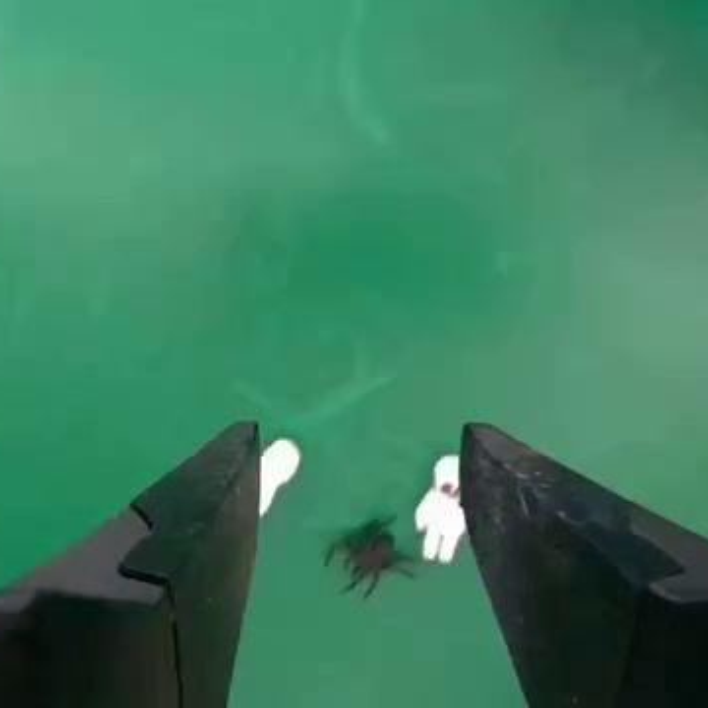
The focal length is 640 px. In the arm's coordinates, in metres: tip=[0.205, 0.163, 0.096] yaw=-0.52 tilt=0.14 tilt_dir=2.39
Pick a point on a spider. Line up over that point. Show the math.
Spider: at (372, 557)
Going straight down, the gripper lands at: (393, 304)
Error right in the image ~ -0.004 m
Error up in the image ~ -0.094 m
Image right, in the arm's axes = (cos(yaw), sin(yaw)) = (cos(-0.52), sin(-0.52)) = (0.868, -0.497)
Image up, in the arm's axes = (-sin(yaw), cos(yaw)) = (0.497, 0.868)
Move = error right * image right + error up * image up = -0.004 * (0.868, -0.497) + (-0.094) * (0.497, 0.868) = (-0.050, -0.080) m
Goal = tip + move = (0.205, 0.163) + (-0.050, -0.080) = (0.155, 0.083) m
Distance to move = sqrt((-0.050)**2 + (-0.080)**2) = 0.094 m
Lined up already (within 0.02 m)? 0.094 >= 0.02, so no
